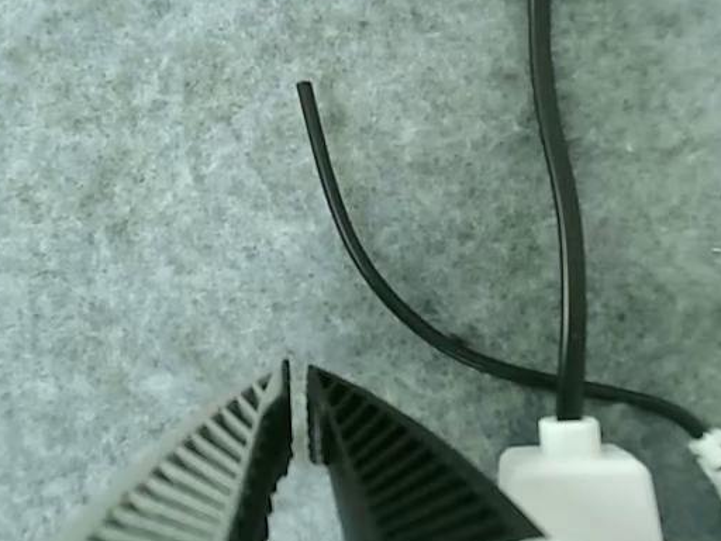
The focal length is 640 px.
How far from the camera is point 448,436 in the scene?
0.448ft

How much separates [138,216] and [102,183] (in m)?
0.011

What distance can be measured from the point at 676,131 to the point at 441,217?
0.171 feet

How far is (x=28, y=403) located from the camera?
144 millimetres

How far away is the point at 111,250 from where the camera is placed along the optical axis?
0.475ft

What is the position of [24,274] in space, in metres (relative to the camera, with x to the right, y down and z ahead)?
(-0.077, 0.001, 0.146)

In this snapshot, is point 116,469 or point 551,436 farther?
point 116,469

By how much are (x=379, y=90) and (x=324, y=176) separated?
0.023 m

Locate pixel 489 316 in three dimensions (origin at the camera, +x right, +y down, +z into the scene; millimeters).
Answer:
(28, 10, 137)

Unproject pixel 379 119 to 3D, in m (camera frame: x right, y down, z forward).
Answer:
(0.004, -0.033, 0.142)

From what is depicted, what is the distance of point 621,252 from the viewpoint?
136mm

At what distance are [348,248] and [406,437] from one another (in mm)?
48

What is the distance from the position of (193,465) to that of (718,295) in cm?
10.9

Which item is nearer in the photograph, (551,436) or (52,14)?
(551,436)

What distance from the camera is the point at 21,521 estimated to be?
0.143 metres

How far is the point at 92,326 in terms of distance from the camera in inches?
5.68

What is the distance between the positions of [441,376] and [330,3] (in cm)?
8.6

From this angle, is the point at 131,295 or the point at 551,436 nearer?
the point at 551,436

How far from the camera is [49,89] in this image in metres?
0.148

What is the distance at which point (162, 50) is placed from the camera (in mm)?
147

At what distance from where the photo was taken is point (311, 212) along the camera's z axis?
0.142 meters
